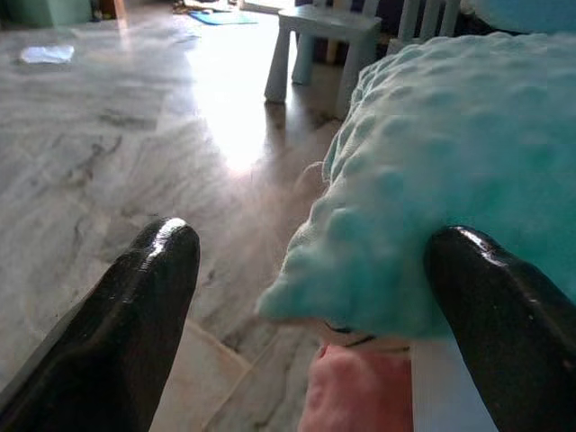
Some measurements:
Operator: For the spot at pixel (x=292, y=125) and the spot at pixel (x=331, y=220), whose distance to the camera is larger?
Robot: spot at pixel (x=292, y=125)
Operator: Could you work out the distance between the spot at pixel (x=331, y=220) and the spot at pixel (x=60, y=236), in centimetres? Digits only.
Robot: 77.9
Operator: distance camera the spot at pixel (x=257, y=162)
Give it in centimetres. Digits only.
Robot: 100.4
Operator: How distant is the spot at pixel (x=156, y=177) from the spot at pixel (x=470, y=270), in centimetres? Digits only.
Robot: 90.7
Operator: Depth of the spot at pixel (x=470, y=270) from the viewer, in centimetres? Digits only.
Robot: 8.0
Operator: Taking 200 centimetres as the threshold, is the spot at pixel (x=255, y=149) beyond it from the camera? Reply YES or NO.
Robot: NO
